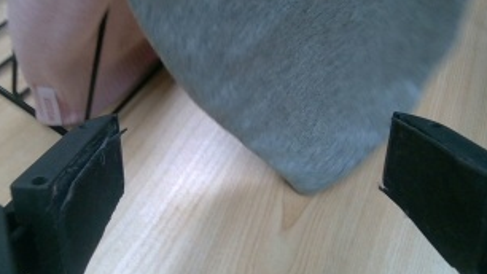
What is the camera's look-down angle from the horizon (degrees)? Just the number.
61
